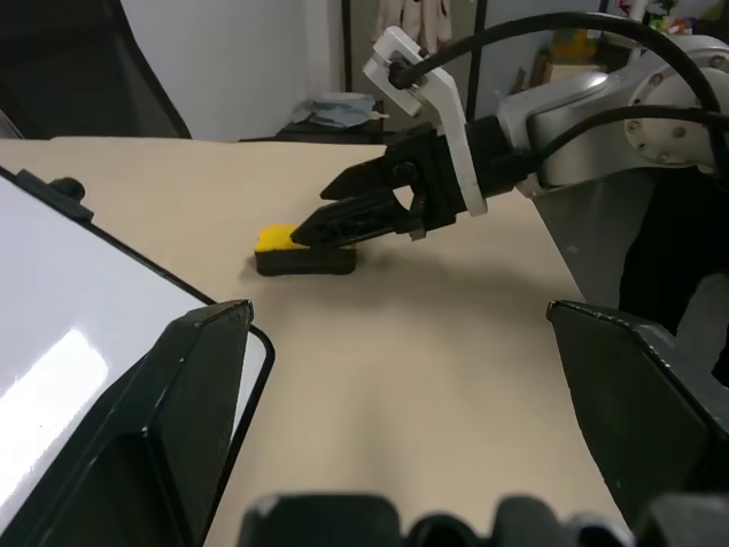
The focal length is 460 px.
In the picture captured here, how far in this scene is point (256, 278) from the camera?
320mm

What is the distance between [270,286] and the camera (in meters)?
0.312

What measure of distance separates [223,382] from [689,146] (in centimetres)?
25.3

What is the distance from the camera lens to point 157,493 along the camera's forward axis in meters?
0.062

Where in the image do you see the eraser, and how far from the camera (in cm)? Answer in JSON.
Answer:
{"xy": [301, 251], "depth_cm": 31.5}

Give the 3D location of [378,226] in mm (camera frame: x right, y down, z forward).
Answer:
(8, -28, 277)

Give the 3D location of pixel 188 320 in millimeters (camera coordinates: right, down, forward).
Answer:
(-31, 8, 79)

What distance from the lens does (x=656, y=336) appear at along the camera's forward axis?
7.3cm

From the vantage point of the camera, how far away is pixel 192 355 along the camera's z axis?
6.9 centimetres

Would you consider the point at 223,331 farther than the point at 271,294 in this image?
No

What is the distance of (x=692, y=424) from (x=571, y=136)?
8.49 inches

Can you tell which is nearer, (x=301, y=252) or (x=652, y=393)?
(x=652, y=393)

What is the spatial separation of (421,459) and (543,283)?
0.554 feet

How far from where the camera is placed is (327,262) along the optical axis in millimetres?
317

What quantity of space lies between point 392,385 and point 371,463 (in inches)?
1.85

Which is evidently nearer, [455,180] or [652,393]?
[652,393]

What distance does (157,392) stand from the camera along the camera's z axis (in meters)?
0.062

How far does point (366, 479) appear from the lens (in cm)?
19.6
